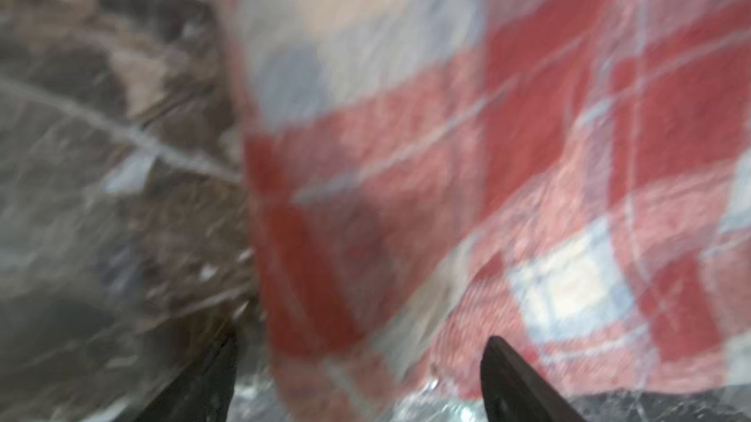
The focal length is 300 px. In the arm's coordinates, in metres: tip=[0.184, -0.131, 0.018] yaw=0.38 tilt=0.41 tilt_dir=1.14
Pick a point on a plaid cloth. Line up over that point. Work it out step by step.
Plaid cloth: pixel (601, 218)
Where the gripper would land: (340, 327)
Error right in the image ≈ 0.092 m
Error up in the image ≈ 0.036 m
Image right, in the arm's axes = (cos(yaw), sin(yaw)) = (cos(0.38), sin(0.38)) = (0.929, 0.371)
Image up, in the arm's axes = (-sin(yaw), cos(yaw)) = (-0.371, 0.929)
Move = error right × image right + error up × image up = 0.092 × (0.929, 0.371) + 0.036 × (-0.371, 0.929) = (0.072, 0.068) m
Target = tip + move = (0.184, -0.131) + (0.072, 0.068) = (0.256, -0.063) m
Distance to move = √(0.072² + 0.068²) = 0.099 m
Lined up before moving (within 0.02 m)? 0.099 ≥ 0.02, so no
